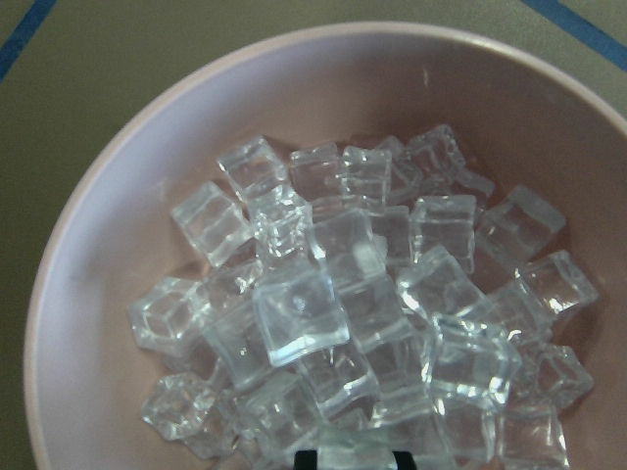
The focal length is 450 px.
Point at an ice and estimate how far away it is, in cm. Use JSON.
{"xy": [212, 222], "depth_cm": 17.7}
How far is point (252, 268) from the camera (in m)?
0.18
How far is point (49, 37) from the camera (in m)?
0.23
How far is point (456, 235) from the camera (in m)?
0.17
